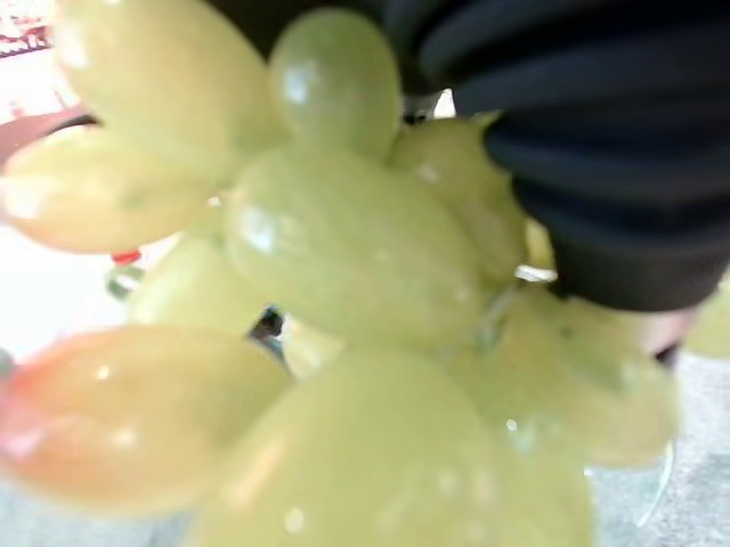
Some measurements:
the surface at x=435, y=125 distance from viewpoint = 64mm
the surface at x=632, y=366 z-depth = 63mm
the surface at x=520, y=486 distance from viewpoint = 61mm
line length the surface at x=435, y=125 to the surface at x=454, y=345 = 40mm
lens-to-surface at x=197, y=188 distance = 65mm
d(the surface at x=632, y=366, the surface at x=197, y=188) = 84mm
